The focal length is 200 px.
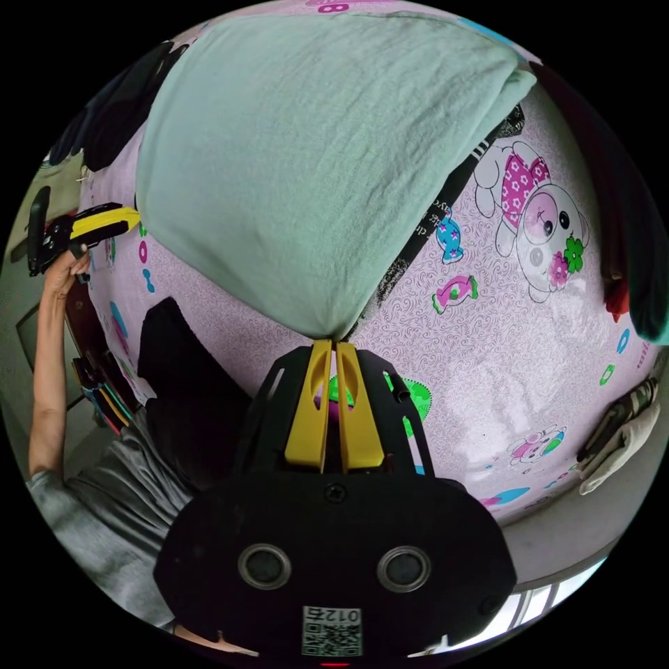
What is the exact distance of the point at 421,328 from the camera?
0.170 meters

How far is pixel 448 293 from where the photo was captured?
0.151 m

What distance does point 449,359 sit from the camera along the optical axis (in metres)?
0.178

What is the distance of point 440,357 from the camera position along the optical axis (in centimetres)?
17.9
